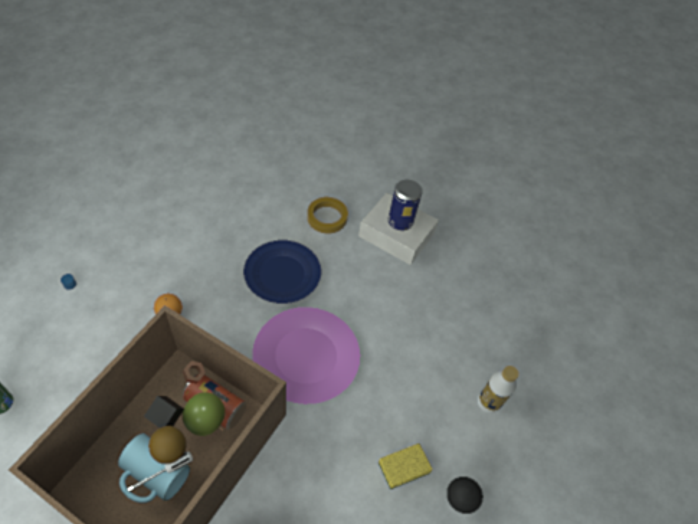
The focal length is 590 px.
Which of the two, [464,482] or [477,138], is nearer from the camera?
[464,482]

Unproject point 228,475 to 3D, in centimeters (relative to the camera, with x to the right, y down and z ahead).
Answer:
(-22.1, 39.0, 104.2)

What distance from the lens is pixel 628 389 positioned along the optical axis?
1342 mm

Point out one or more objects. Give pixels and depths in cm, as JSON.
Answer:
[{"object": "plate", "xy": [308, 353], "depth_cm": 131.3}, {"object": "mug", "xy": [146, 468], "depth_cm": 106.1}, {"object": "ball", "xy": [464, 494], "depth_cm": 110.4}]

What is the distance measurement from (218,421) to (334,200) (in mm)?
695

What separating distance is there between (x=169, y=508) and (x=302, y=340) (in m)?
0.450

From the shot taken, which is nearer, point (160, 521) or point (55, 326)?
point (160, 521)

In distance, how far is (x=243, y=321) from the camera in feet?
4.429

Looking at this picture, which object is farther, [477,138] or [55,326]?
[477,138]

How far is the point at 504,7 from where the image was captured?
2.222m

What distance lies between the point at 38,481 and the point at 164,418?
26.1 centimetres

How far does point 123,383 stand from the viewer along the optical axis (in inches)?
44.85

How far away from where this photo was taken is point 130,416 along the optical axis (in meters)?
1.187

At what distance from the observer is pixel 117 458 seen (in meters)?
1.135

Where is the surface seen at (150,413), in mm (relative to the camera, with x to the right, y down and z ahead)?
(-368, 282, 1052)

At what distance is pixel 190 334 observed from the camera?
1.170m

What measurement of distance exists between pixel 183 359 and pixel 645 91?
5.537ft

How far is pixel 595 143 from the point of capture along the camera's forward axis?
1.820 meters
